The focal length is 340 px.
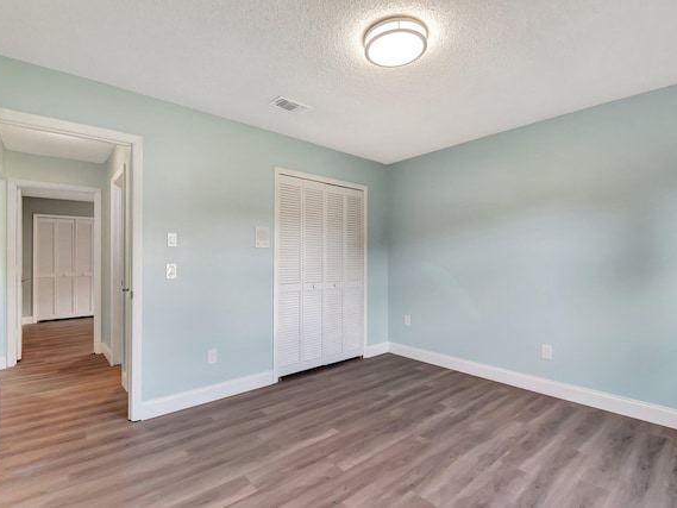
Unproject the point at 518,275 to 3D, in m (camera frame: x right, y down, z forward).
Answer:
(1.73, 0.21, 3.23)

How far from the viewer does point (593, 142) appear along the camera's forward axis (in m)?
2.78

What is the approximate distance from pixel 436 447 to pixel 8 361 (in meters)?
4.63

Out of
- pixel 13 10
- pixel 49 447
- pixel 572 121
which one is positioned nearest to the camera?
pixel 13 10

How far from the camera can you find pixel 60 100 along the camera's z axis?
2.33 metres

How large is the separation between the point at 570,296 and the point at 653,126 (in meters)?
1.43

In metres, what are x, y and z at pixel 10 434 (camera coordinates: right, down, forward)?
(-2.28, 1.26, 2.41)

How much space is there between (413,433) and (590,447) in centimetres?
114

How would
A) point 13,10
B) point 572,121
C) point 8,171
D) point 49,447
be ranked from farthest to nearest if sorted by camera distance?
point 8,171 > point 572,121 > point 49,447 > point 13,10

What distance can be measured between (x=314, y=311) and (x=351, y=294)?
59 cm

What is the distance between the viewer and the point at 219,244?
3.04 metres

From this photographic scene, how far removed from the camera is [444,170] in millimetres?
3881

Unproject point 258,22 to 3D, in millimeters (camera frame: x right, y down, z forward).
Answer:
(-421, -1229, 1810)

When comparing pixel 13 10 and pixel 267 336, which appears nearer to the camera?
pixel 13 10

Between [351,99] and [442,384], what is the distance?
8.99 ft

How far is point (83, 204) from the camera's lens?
7006 mm

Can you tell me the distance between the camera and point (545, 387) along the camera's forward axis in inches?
119

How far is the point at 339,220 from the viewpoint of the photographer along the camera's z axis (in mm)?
4028

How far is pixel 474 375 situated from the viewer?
353 centimetres

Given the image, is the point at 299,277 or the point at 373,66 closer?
the point at 373,66

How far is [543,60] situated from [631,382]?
247 cm

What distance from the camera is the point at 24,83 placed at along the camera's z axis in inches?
87.2

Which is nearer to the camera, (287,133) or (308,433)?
(308,433)
